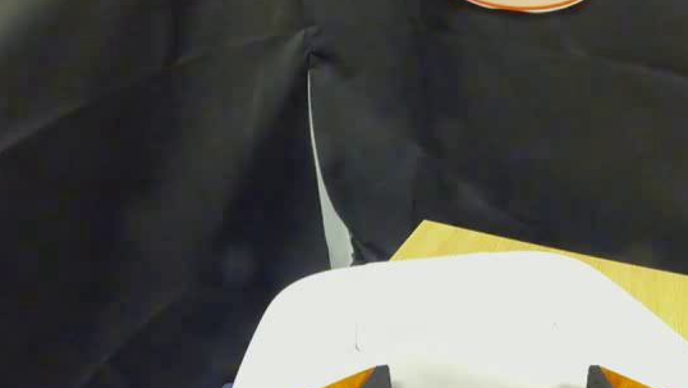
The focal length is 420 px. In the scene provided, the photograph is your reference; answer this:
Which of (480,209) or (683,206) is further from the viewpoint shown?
(480,209)

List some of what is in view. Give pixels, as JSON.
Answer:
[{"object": "white rice cooker", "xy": [489, 325]}]

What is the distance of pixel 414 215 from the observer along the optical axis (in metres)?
0.88

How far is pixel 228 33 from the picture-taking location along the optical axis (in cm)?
65.6

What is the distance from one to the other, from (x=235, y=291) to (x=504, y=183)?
0.57 metres

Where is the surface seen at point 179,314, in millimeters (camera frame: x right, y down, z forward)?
(-322, 234, 691)

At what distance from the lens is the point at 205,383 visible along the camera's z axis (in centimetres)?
74.5

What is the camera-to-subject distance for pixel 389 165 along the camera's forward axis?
84.7cm

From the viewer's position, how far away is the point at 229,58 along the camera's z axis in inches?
26.59

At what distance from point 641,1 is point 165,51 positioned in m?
0.69

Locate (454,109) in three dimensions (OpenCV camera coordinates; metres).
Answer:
(0.183, -0.166, 0.670)

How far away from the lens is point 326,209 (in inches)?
38.80

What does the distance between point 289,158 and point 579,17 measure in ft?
2.01

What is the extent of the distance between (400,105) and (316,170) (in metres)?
0.28

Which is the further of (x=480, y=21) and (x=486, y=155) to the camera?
(x=486, y=155)

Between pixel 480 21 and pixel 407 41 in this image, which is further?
pixel 407 41

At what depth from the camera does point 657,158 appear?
457 millimetres

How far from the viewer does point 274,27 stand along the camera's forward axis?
724 millimetres
